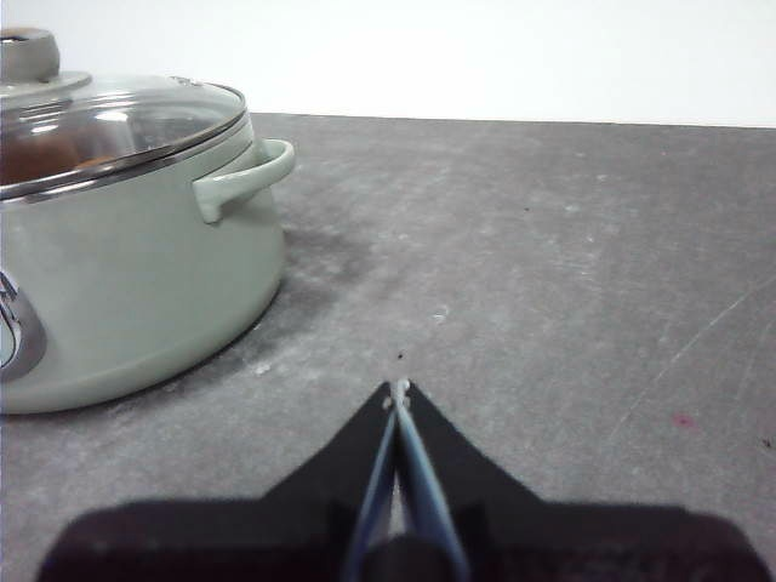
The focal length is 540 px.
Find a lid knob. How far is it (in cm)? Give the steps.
Pixel: (28, 49)
Edges: (29, 28), (29, 81)
Span in pixels = 81 − 28 = 53 px
Actual span ≈ 3.0 cm
Distance = focal length × actual span / span in pixels = 540 × 3.0 / 53 = 30.6 cm
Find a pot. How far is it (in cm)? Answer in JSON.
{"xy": [143, 235], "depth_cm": 27.8}
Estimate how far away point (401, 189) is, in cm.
58.3
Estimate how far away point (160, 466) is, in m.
0.285
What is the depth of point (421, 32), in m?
0.758
